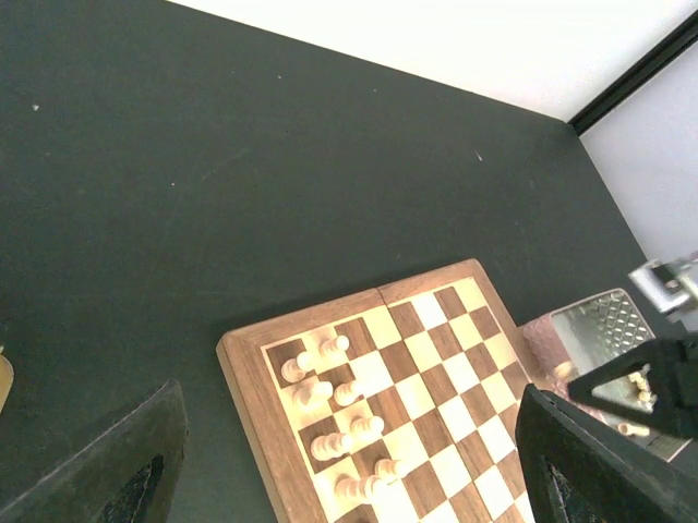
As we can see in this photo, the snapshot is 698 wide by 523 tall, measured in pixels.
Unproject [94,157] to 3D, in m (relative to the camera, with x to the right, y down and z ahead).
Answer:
(-0.212, -0.089, 0.350)

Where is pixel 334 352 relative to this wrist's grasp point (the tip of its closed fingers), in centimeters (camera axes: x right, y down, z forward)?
(-1.3, 3.2, 22.1)

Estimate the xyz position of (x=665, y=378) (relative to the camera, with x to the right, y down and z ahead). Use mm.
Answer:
(213, 77, 285)

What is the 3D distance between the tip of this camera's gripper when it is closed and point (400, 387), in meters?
0.260

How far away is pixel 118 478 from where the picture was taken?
2.75 inches

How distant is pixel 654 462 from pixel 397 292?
328 mm

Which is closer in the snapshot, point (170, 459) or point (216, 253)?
point (170, 459)

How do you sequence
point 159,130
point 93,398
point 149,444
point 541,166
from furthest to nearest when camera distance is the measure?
point 541,166 → point 159,130 → point 93,398 → point 149,444

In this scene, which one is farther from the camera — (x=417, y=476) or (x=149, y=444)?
(x=417, y=476)

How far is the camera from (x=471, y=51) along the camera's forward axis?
0.663 m

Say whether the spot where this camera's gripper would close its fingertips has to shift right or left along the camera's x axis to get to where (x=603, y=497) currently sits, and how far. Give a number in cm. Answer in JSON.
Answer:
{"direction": "right", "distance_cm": 3.7}

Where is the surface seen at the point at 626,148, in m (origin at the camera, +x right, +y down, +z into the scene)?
(0.513, -0.215, 0.786)

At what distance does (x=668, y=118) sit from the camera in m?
0.728

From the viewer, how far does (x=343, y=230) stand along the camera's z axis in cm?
43.1

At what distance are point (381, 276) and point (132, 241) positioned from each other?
22.4 cm

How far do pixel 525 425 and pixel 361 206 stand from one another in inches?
15.04

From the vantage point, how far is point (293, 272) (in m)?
0.383

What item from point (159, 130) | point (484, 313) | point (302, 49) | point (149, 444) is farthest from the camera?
point (302, 49)

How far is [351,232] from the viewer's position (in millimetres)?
436

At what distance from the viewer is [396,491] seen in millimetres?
302

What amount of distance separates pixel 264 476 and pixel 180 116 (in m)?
0.331

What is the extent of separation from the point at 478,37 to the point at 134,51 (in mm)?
484

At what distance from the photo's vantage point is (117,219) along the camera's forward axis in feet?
1.094

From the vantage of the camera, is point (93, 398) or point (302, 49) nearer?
point (93, 398)

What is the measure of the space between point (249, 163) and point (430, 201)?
21.9 cm

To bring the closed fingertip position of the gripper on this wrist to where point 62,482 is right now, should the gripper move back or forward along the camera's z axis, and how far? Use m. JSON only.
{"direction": "back", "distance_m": 0.039}

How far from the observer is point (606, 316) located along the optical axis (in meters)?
0.542
